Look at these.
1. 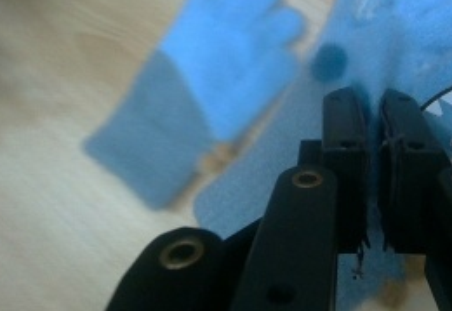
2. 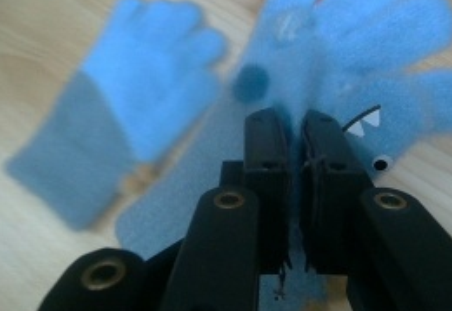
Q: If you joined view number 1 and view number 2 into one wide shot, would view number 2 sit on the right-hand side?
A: yes
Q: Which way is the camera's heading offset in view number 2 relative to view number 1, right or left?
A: right
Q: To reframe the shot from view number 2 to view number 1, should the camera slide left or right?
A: left
